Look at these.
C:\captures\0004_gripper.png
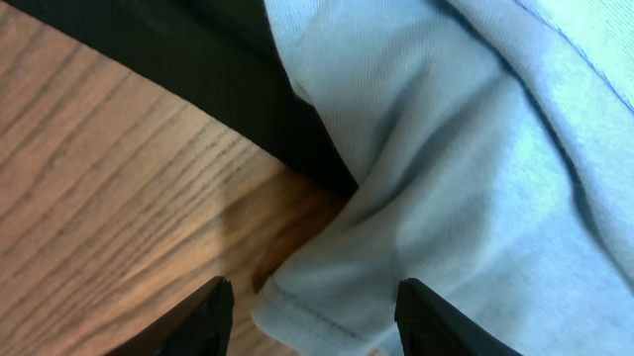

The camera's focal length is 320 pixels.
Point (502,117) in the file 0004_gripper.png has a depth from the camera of 0.091 m.
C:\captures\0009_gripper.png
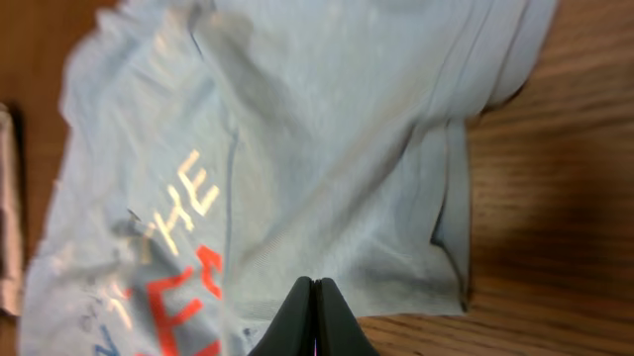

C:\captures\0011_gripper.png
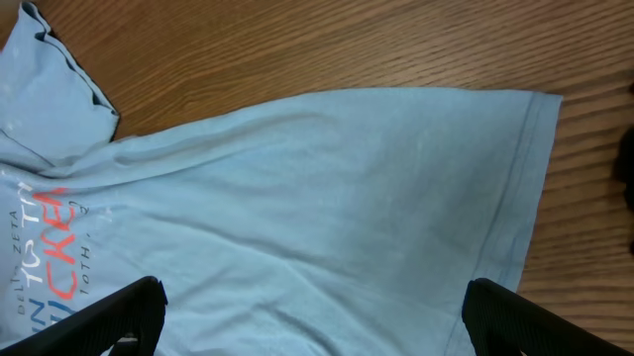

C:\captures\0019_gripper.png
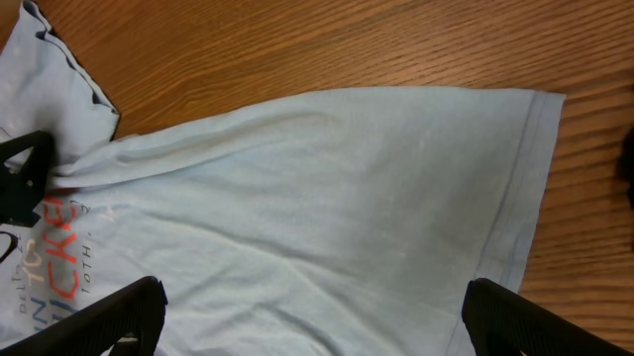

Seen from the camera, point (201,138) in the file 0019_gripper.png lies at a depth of 0.301 m.
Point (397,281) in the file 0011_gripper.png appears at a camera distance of 0.250 m.
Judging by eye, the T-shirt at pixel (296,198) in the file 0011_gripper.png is 0.273 m from the camera.
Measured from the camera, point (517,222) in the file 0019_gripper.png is 0.214 m away.
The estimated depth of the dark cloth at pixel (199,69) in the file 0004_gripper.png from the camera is 0.105 m.
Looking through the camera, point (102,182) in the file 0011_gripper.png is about 0.353 m away.
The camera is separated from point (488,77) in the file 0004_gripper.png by 0.092 m.
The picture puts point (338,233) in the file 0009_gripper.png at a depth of 0.134 m.
